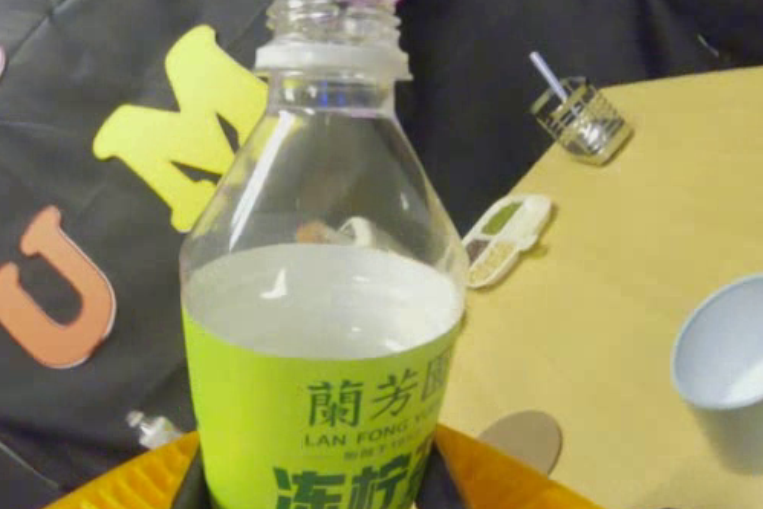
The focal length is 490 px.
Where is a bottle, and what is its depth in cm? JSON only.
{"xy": [320, 251], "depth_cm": 8.6}
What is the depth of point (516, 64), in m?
0.790
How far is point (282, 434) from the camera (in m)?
0.086
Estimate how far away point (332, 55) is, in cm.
8.7
